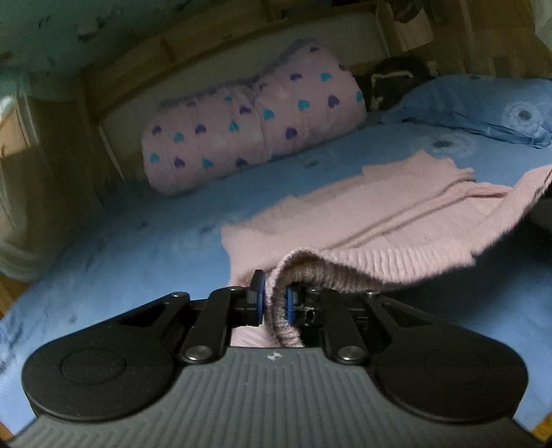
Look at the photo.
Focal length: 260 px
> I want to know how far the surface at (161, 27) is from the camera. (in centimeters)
Estimated at 102.0cm.
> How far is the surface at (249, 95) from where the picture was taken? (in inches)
The camera is 34.4in from the surface at (249, 95).
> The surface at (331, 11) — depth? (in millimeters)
It's roughly 1085mm from the lens.
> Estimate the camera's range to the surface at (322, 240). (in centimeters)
It's about 33.9cm away.
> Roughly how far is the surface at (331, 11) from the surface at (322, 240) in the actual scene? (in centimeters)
Straight line: 142.5cm.
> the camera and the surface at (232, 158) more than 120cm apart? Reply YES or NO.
NO
